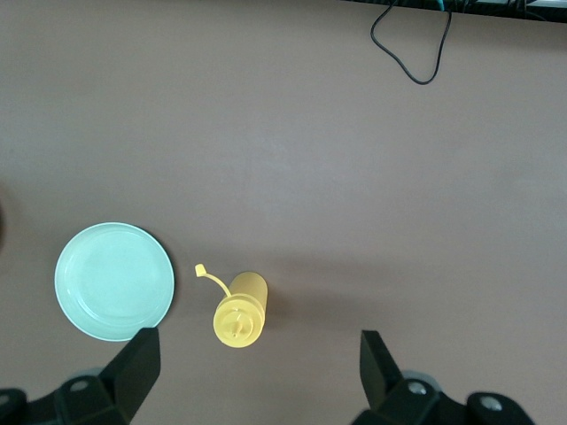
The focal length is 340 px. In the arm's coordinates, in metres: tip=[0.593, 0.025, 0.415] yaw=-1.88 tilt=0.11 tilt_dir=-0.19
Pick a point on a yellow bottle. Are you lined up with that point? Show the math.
Yellow bottle: pixel (239, 319)
Spot straight below the gripper: (280, 247)
Gap right in the image ≈ -0.047 m
Gap up in the image ≈ -0.067 m
Image right, in the arm's axes = (cos(yaw), sin(yaw)) = (cos(-1.88), sin(-1.88)) = (-0.304, -0.953)
Image up, in the arm's axes = (-sin(yaw), cos(yaw)) = (0.953, -0.304)
Move = gap right * image right + gap up * image up = -0.047 * (-0.304, -0.953) + (-0.067) * (0.953, -0.304) = (-0.050, 0.065) m
Target = tip + move = (0.593, 0.025) + (-0.050, 0.065) = (0.543, 0.090) m
Distance to move = sqrt((-0.050)^2 + 0.065^2) = 0.082 m
Lined up (within 0.02 m)? 0.082 >= 0.02, so no
